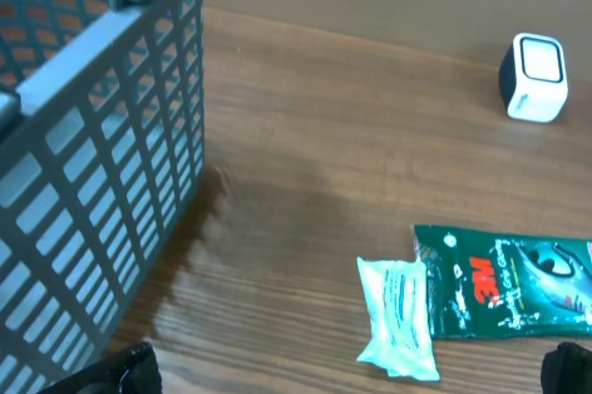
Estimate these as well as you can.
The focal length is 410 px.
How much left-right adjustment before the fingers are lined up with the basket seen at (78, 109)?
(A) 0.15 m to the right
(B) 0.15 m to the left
B

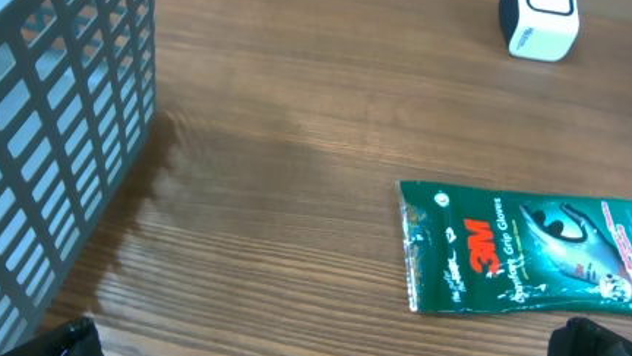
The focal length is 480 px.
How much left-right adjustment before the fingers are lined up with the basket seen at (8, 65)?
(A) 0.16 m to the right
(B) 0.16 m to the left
B

